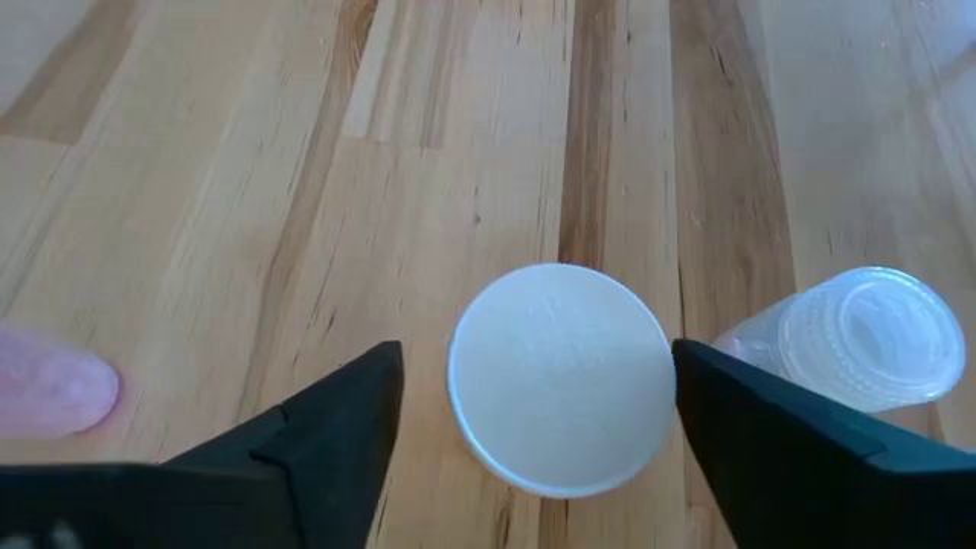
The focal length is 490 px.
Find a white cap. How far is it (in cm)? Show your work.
Location: (560, 365)
Edges: (561, 264), (561, 496)
Span in the image = 496 - 264 = 232 px
Actual span: about 4.4 cm
Depth = focal length * actual span / span in the image = 490 * 4.4 / 232 = 9.3 cm
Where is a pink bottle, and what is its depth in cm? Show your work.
Location: (58, 382)
Edges: (59, 345), (59, 436)
Span in the image = 436 - 345 = 91 px
Actual span: about 2.6 cm
Depth = focal length * actual span / span in the image = 490 * 2.6 / 91 = 14.0 cm
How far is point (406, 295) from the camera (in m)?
0.167
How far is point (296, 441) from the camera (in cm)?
6.2
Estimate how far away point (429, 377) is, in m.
0.157
